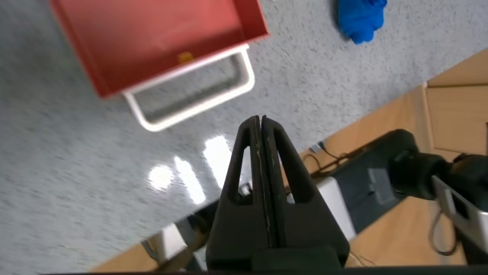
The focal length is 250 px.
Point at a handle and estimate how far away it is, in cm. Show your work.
Position in the image: (155, 126)
Edge pixels: (134, 113), (251, 66)
Size in the image = sqrt((251 - 134)**2 + (113 - 66)**2) = 126 px
Physical size ~ 14.8 cm
Depth = focal length * physical size / size in the image = 250 * 14.8 / 126 = 29.4 cm
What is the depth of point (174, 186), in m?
0.330
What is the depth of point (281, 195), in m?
0.082
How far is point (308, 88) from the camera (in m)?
0.384
